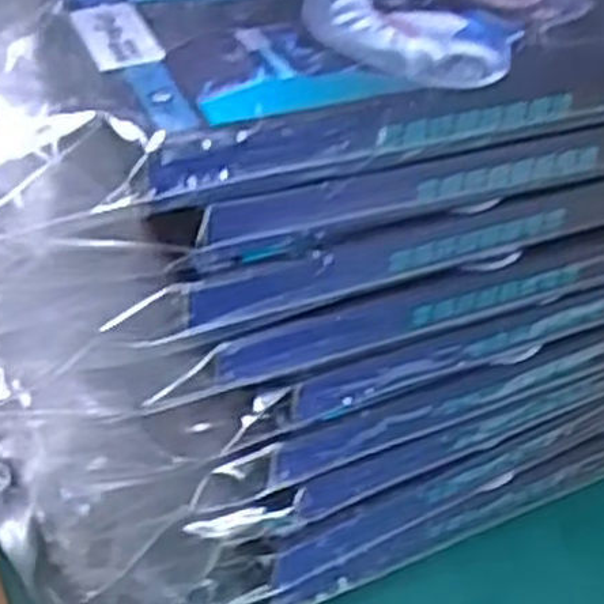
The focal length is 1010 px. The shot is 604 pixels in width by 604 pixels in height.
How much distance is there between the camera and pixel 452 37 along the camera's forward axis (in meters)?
0.254

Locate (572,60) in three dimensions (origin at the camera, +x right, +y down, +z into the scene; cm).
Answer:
(6.7, -5.9, 25.7)

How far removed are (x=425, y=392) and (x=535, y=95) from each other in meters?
0.085

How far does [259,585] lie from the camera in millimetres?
283

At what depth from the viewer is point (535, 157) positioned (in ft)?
0.851

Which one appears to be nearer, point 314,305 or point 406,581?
point 314,305

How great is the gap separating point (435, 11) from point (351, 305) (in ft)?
0.253

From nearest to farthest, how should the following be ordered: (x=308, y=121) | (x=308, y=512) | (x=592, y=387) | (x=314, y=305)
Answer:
(x=308, y=121) → (x=314, y=305) → (x=308, y=512) → (x=592, y=387)

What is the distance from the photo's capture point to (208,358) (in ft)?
0.795

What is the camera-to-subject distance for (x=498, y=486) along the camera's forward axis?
1.062ft

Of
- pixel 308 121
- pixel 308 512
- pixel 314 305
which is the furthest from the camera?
pixel 308 512

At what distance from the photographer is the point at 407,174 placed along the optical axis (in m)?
0.242

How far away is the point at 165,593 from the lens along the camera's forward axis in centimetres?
28.1

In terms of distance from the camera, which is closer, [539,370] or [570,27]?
[570,27]

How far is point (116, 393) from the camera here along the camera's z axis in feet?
0.816

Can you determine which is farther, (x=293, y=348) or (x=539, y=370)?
(x=539, y=370)

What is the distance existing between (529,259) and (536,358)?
3.6cm

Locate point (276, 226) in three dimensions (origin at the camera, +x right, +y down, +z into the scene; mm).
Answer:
(-6, -17, 235)

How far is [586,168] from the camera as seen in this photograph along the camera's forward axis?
0.271m

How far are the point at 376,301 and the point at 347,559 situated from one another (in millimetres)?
86

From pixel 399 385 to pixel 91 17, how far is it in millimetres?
123

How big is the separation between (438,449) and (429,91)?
11.1 centimetres

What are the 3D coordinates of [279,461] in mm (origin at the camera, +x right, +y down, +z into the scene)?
(-6, 43, 268)
